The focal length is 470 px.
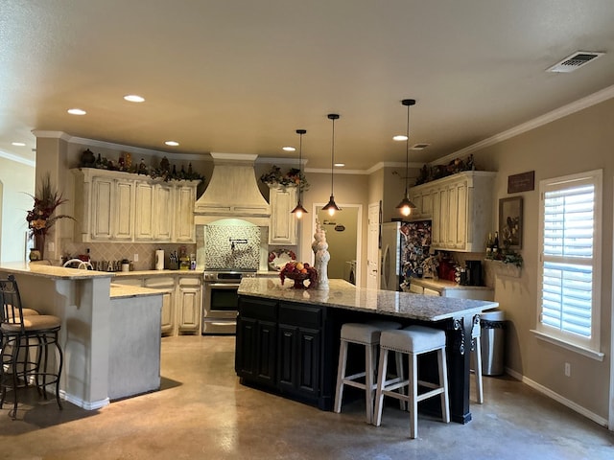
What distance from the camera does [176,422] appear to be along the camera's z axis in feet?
12.3

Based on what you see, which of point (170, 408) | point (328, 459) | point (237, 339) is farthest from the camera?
point (237, 339)

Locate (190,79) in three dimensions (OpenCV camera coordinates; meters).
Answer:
(-0.94, -1.22, 3.82)

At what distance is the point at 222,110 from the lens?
15.7ft

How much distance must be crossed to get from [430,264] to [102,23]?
18.3ft

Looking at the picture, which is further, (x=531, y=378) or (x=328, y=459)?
(x=531, y=378)

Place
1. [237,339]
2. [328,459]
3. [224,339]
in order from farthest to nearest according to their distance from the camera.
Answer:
[224,339]
[237,339]
[328,459]

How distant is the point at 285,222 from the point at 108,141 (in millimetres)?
2811

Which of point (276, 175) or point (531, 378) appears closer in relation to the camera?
point (531, 378)

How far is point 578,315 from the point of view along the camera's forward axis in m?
4.16

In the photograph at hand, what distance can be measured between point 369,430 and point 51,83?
12.7 ft

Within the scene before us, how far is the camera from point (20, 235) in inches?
344

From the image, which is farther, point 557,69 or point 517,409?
point 517,409

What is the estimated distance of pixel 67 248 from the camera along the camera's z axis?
6.33 metres

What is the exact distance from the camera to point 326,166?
27.1ft

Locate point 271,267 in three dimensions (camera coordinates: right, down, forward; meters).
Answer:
(-0.58, 0.61, 7.58)

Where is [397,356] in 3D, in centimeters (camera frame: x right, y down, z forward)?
(79, 110, 411)

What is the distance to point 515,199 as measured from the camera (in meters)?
5.17

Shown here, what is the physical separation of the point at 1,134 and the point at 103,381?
13.7 ft

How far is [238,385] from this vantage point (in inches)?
184

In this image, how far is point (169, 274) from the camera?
6.94 m

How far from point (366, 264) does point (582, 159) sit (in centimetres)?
485

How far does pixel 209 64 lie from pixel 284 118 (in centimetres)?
161
